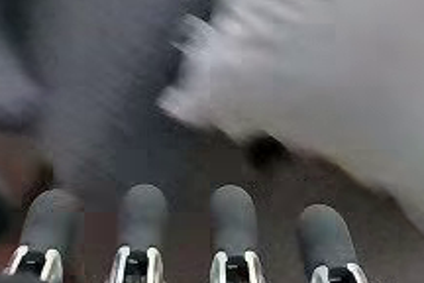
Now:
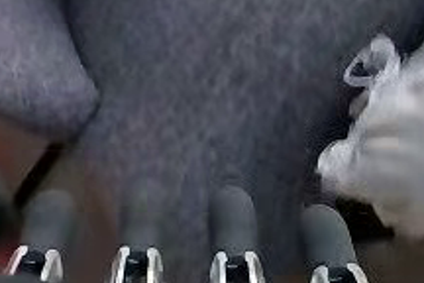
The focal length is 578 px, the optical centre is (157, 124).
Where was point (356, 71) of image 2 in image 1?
[175, 39]
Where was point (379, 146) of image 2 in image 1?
[191, 84]
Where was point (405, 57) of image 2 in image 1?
[201, 26]
